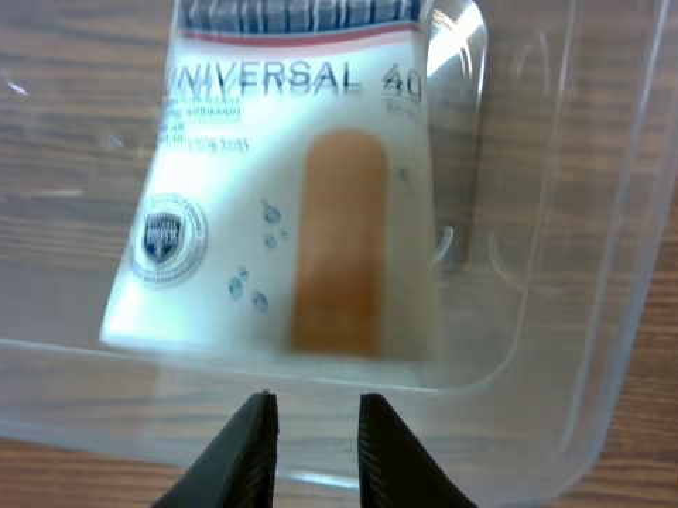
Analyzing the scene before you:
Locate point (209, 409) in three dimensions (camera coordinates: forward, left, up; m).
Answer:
(0.218, 0.063, -0.076)

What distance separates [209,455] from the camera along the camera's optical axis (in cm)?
6.6

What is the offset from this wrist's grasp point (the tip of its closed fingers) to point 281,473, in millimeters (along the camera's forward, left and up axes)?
(128, 22, -73)

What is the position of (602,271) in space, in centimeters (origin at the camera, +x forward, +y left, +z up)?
(18.0, -10.0, -0.7)

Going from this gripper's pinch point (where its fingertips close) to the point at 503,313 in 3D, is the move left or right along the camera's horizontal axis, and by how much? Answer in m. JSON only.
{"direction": "right", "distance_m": 0.072}

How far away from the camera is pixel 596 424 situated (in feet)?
0.646

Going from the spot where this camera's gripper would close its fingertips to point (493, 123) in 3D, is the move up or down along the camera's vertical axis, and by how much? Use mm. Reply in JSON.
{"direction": "up", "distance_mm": 82}

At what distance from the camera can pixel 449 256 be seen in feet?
0.608

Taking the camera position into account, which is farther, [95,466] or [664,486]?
[95,466]

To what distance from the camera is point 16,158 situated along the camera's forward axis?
19.5cm

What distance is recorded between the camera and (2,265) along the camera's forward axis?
0.690ft

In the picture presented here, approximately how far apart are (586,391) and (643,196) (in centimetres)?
8.1

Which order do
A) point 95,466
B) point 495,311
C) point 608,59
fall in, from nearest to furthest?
point 608,59 < point 495,311 < point 95,466

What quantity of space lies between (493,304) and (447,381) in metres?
0.040

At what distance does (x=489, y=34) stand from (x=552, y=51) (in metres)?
0.022

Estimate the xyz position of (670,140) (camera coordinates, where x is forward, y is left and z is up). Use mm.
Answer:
(166, -115, 40)

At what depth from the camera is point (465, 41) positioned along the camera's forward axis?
165mm

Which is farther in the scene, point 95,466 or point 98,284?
point 95,466

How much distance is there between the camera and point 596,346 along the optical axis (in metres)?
0.188

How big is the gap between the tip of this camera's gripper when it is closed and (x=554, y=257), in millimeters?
128

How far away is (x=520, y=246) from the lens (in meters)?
0.181

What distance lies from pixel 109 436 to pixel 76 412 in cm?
2.1

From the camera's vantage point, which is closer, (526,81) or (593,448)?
(526,81)

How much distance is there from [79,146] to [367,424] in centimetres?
17.7

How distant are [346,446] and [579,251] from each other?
131 millimetres

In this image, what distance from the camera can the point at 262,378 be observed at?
0.211m

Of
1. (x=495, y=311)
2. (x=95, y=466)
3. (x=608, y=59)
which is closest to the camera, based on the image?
(x=608, y=59)
